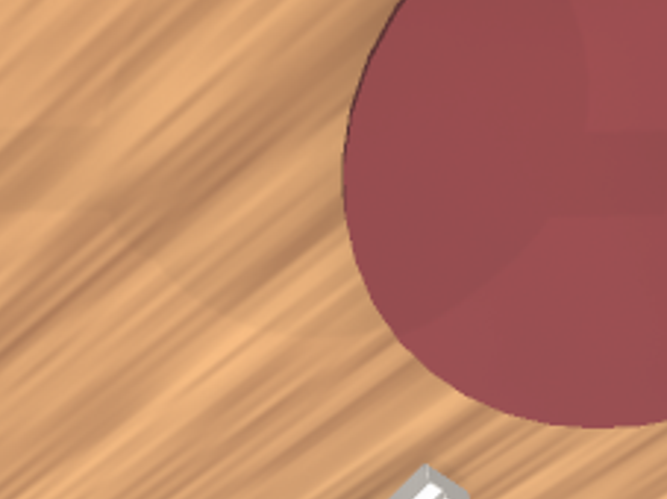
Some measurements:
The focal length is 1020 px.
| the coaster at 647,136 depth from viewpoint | 0.177 metres |
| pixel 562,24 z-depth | 0.168 metres |
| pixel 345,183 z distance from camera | 0.176 metres |
